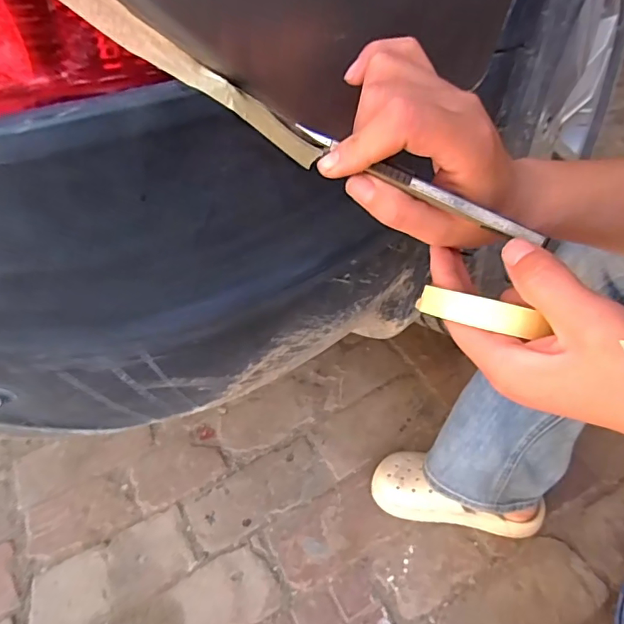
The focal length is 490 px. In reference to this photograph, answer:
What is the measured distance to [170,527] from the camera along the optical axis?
763 millimetres

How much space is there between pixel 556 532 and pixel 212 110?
2.386 ft

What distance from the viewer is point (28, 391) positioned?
13.24 inches

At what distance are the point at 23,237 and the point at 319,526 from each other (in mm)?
627

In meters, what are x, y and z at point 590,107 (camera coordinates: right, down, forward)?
(0.507, -0.368, 0.859)

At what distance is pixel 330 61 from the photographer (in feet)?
0.89

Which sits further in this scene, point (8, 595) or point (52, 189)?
point (8, 595)

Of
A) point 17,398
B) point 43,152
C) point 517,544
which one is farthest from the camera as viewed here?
point 517,544

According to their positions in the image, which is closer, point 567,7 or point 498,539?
point 567,7

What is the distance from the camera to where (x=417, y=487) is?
27.31 inches

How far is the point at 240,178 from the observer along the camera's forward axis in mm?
270

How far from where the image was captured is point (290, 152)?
11.12 inches

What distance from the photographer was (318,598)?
668 mm

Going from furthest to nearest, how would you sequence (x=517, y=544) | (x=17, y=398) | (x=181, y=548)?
(x=181, y=548) → (x=517, y=544) → (x=17, y=398)

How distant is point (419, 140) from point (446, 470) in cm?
50.6

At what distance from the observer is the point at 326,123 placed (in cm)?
28.9

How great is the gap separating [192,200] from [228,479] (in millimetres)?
645

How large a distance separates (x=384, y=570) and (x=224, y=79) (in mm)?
667

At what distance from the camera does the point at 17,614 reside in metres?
0.72

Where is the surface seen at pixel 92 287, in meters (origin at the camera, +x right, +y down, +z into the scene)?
(-0.116, -0.012, 0.274)

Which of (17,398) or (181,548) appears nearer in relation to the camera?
(17,398)

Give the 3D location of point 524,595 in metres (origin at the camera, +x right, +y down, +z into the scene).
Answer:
(0.295, 0.393, 0.630)

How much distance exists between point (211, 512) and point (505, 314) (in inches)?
26.67
